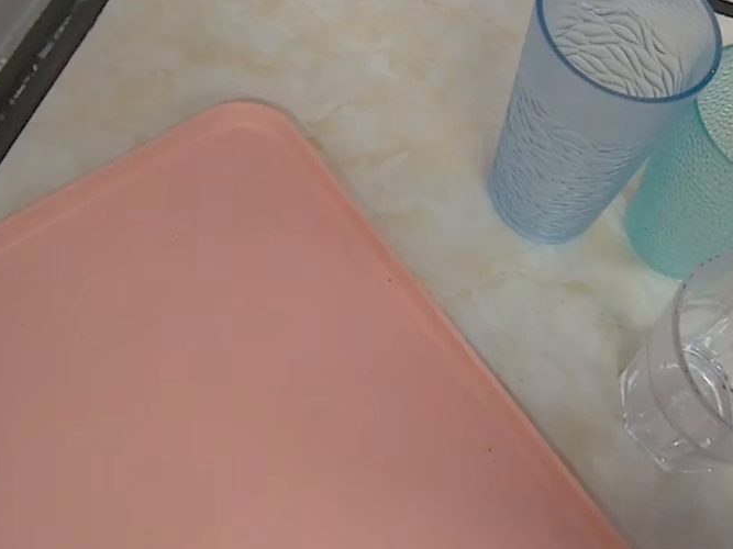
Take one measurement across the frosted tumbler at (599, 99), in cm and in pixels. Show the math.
True span: about 7.0 cm
Edge pixels: (516, 78), (674, 119)
Span in pixels = sqrt((674 - 516)^2 + (119 - 78)^2) = 163 px
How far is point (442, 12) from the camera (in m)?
0.487
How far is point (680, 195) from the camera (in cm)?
36.1
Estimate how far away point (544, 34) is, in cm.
30.3
